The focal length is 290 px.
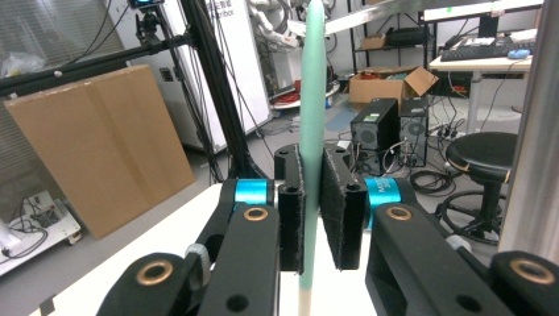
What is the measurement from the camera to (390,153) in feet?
5.487

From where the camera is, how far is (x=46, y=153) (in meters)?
1.470

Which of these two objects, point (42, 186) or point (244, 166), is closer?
point (244, 166)

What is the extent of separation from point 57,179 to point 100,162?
22.0cm

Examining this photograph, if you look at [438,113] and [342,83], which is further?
[342,83]

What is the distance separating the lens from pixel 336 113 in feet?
8.810

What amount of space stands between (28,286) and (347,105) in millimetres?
2653

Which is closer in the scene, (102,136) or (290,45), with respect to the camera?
(102,136)

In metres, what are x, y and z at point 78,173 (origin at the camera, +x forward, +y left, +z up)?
(1.575, 1.115, -0.083)

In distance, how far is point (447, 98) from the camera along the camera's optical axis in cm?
246.0

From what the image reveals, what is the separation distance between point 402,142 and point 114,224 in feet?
5.893

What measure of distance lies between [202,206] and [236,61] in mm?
1783

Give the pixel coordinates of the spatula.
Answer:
(313, 92)

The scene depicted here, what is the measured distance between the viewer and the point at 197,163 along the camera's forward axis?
2.312 m

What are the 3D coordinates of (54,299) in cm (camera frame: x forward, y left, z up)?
(55.2, 43.7, -27.5)

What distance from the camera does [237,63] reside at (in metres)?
2.266

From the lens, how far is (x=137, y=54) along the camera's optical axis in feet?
3.712

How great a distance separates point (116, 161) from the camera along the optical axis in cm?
169.8
